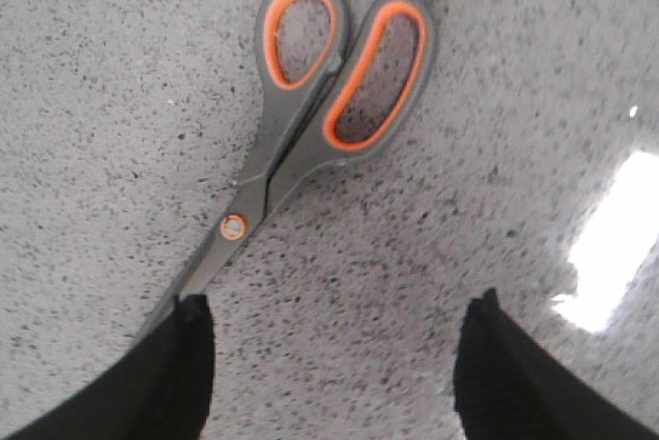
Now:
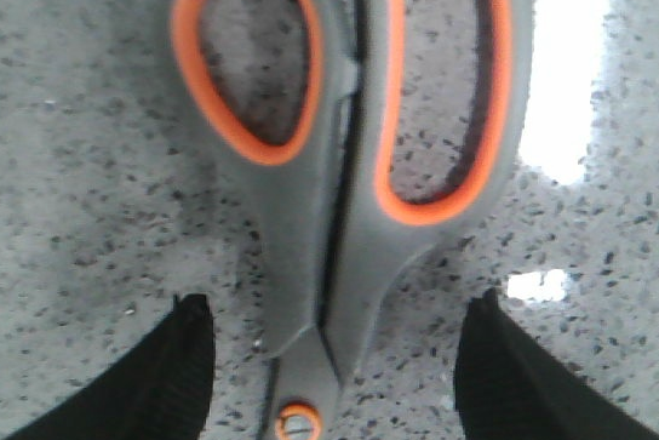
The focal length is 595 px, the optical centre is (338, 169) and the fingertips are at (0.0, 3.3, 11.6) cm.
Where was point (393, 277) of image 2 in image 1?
[313, 169]
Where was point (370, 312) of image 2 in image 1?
[294, 180]
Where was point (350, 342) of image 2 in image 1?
[278, 193]
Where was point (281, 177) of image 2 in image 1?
[284, 96]
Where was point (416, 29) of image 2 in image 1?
[379, 60]
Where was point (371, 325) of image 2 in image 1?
[292, 188]
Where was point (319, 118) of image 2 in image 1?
[314, 75]
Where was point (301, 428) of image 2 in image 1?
[234, 227]
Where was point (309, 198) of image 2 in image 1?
[292, 111]
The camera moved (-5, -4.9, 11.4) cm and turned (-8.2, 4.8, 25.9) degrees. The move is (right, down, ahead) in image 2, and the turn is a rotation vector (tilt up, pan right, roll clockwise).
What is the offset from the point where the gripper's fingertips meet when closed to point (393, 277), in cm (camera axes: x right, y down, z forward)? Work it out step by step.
Match in image 1: (313, 169)
Lens distortion: small
Corrected for the turn = (313, 169) rotated by (8.2, -4.8, -25.9) degrees = (247, 108)
Disparity in y = 108 − 277 = -169 px
Pixels from centre = 108 − 169 = -61 px
Depth = (focal length × move down − pixels from centre × move ahead) / disparity = (595 × (-4.9) − (-61) × 11.4) / (-169) = (-2915.5 − (-695.4)) / (-169) = -2220.1 / (-169) = 13.1 cm
Right of the camera = (x − centre x) × depth / focal length = (393 − 338) × 13.1 / 595 = 1.2 cm
Down from the camera = (y − centre y) × depth / focal length = (277 − 169) × 13.1 / 595 = 2.4 cm
Offset = (right, down, depth) − fingertips = (1.2, 2.4, 13.1) − (0.0, 3.3, 11.6) = (1.2, -0.9, 1.5) cm
Between the fingers? no
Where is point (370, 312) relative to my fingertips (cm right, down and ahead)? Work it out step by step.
Match in image 1: (294, 180)
Lens distortion: small
Corrected for the turn = (294, 180) rotated by (8.2, -4.8, -25.9) degrees = (235, 127)
Disparity in y = 127 − 312 = -185 px
Pixels from centre = 127 − 169 = -42 px
Depth = (focal length × move down − pixels from centre × move ahead) / disparity = (595 × (-4.9) − (-42) × 11.4) / (-185) = (-2915.5 − (-478.8)) / (-185) = -2436.7 / (-185) = 13.2 cm
Right of the camera = (x − centre x) × depth / focal length = (370 − 338) × 13.2 / 595 = 0.7 cm
Down from the camera = (y − centre y) × depth / focal length = (312 − 169) × 13.2 / 595 = 3.2 cm
Offset = (right, down, depth) − fingertips = (0.7, 3.2, 13.2) − (0.0, 3.3, 11.6) = (0.7, -0.1, 1.6) cm
Between the fingers? no
